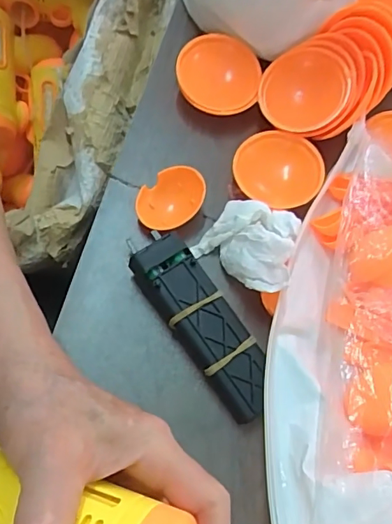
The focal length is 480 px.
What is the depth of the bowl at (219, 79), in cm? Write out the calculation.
Opposite edges: (175, 74), (262, 74)
True span ~ 5.7 cm
Span in pixels = 262 - 175 = 87 px
Depth = focal length * true span / span in pixels = 480 * 5.7 / 87 = 31.4 cm
